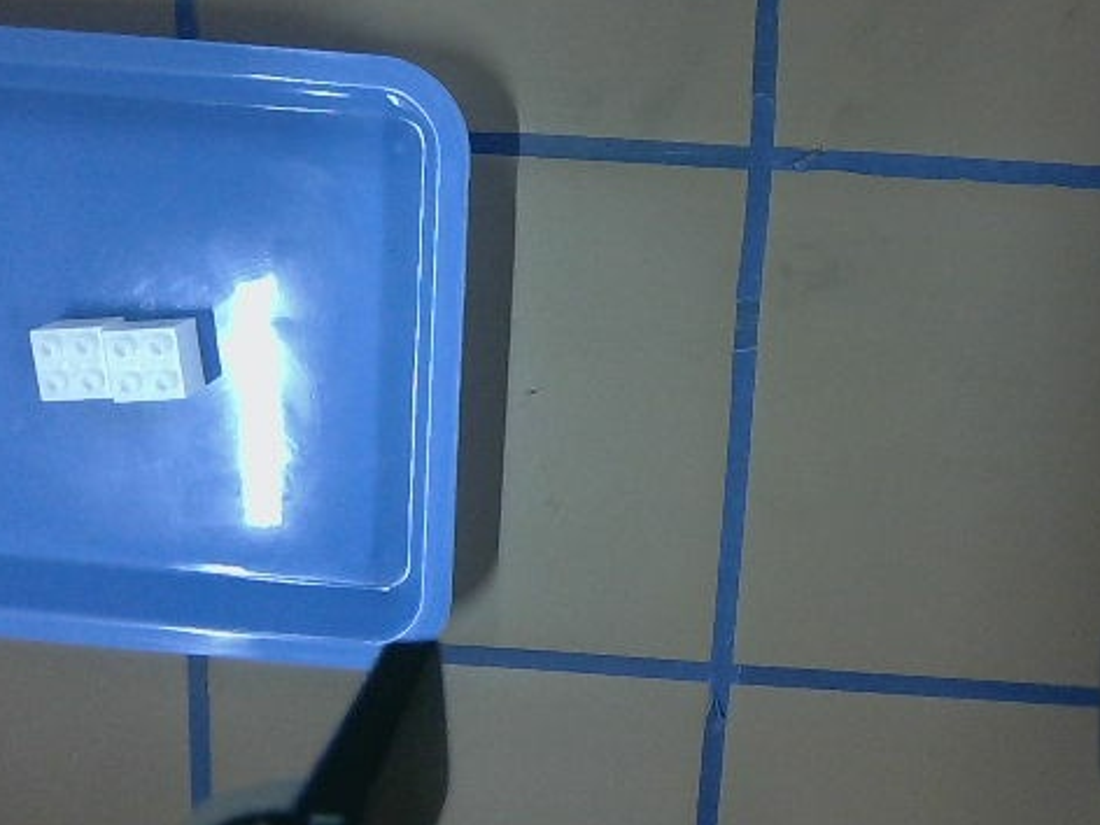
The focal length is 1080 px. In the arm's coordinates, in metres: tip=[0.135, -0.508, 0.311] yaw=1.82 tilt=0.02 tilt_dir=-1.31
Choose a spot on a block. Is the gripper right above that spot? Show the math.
Block: pixel (154, 362)
Going straight down, the gripper lands at: (732, 319)
Error right in the picture ≈ -0.248 m
Error up in the picture ≈ -0.010 m
Picture right, in the arm's axes = (cos(yaw), sin(yaw)) = (cos(1.82), sin(1.82)) = (-0.247, 0.969)
Picture up, in the arm's axes = (-sin(yaw), cos(yaw)) = (-0.969, -0.247)
Move = error right × picture right + error up × picture up = -0.248 × (-0.247, 0.969) + (-0.010) × (-0.969, -0.247) = (0.071, -0.238) m
Goal = tip + move = (0.135, -0.508) + (0.071, -0.238) = (0.206, -0.746) m
Length of the move = √(0.071² + (-0.238)²) = 0.248 m
Lined up (within 0.02 m)? 0.248 ≥ 0.02, so no
